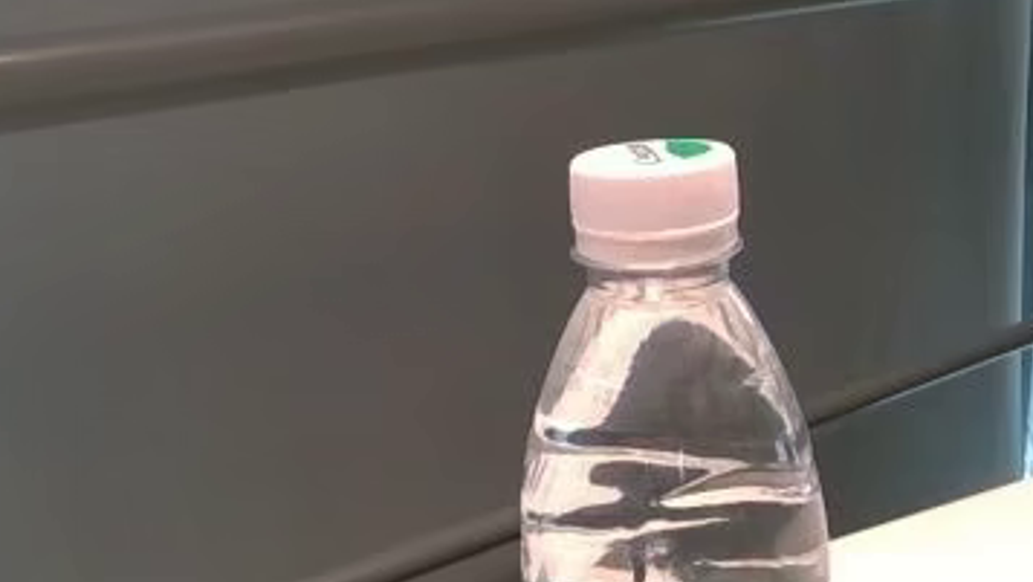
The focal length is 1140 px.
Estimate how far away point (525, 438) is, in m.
1.062
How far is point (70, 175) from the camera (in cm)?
81.3
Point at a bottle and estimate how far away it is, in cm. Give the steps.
Position in the image: (669, 496)
Edges: (522, 508), (823, 508)
Apparent span = 823 - 522 = 301 px
Actual span ≈ 6.0 cm
Depth = focal length * actual span / apparent span = 1140 * 6.0 / 301 = 22.7 cm
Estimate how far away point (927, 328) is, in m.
1.285
